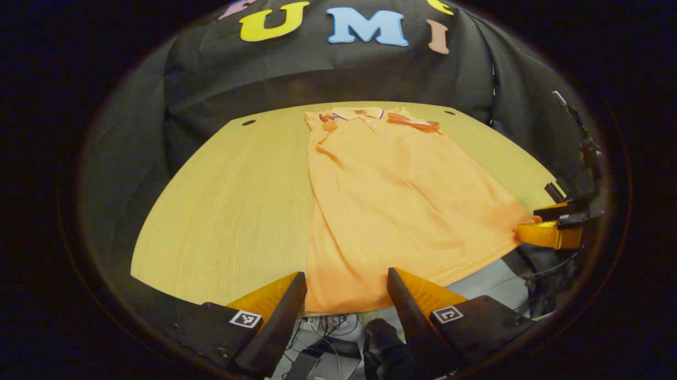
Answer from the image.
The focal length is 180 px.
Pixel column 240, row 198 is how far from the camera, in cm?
25.0 cm
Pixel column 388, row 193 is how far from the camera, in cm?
23.9 cm
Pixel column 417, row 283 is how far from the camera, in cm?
10.4 cm
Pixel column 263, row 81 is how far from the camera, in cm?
61.3 cm
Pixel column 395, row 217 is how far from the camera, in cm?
20.5 cm
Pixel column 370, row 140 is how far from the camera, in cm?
37.8 cm
